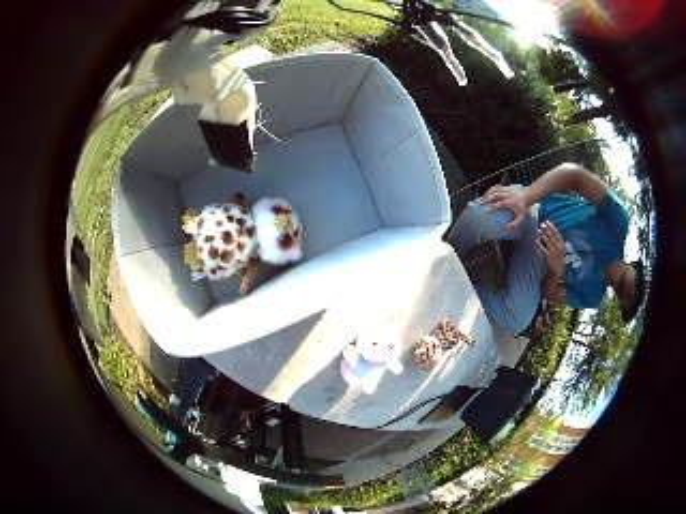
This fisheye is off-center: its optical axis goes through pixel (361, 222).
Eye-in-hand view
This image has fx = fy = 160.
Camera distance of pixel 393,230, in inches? about 9 inches
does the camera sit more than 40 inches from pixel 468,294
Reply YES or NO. NO
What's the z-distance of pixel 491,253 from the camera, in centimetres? about 97 centimetres
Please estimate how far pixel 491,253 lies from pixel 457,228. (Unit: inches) about 27 inches
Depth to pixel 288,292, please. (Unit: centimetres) about 15 centimetres
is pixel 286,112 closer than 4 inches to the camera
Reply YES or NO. NO
